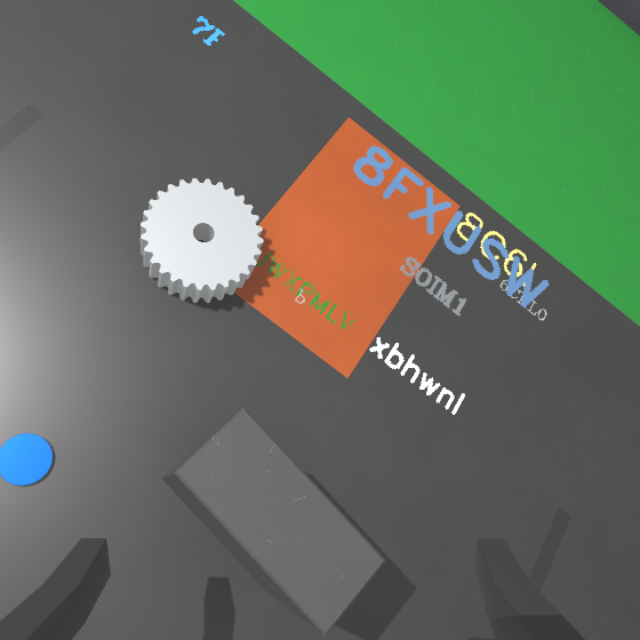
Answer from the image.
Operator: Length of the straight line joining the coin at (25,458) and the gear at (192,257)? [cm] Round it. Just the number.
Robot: 10
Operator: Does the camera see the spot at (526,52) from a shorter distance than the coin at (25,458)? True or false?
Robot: False.
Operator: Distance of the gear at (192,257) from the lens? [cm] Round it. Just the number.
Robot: 26
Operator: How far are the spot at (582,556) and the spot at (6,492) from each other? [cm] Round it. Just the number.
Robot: 27
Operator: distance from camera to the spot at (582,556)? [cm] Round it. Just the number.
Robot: 29
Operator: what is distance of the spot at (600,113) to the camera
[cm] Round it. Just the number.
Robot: 133
